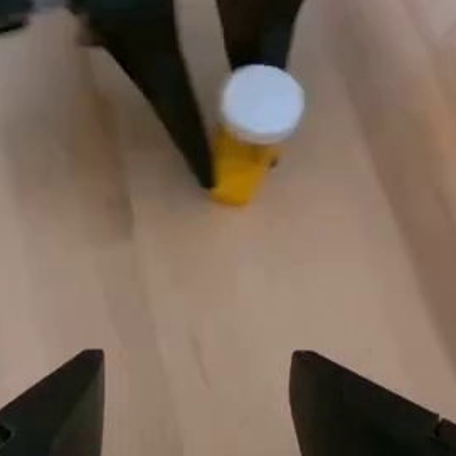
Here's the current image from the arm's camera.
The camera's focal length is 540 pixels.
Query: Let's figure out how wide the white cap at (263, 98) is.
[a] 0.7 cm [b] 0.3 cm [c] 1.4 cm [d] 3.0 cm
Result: [d] 3.0 cm
